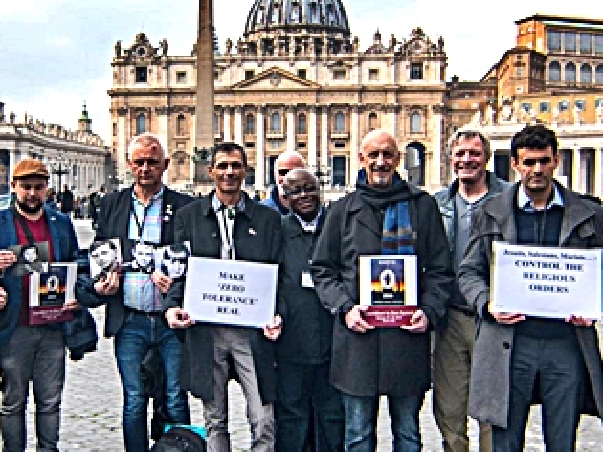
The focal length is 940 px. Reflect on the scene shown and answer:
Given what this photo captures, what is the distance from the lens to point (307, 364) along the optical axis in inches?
224

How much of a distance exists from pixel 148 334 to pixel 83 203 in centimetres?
5954

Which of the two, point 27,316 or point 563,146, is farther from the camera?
point 563,146

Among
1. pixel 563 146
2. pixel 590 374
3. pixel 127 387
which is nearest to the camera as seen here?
pixel 590 374

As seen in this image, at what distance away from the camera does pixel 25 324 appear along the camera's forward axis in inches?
228

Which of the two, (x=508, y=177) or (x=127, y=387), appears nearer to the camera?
(x=127, y=387)

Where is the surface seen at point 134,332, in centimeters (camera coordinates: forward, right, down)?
(573, -103, 66)

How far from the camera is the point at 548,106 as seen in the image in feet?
256

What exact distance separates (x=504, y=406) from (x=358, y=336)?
841 millimetres

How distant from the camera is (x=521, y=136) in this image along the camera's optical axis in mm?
5043

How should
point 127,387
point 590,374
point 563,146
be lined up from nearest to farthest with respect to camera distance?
point 590,374
point 127,387
point 563,146

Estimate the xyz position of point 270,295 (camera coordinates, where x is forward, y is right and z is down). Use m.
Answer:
(5.39, -0.18, 0.40)

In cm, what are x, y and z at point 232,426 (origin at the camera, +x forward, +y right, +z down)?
(745, -55, 159)

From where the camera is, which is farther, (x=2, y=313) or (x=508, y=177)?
(x=508, y=177)

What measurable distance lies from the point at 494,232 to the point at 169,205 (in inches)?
79.7

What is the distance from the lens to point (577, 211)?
4988mm

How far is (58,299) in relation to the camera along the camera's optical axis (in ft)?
19.2

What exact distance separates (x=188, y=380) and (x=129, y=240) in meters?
0.98

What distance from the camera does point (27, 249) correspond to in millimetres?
5766

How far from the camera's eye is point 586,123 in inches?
2757

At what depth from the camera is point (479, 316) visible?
5.02m

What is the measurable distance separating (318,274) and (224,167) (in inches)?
33.0

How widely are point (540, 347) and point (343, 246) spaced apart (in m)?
1.17
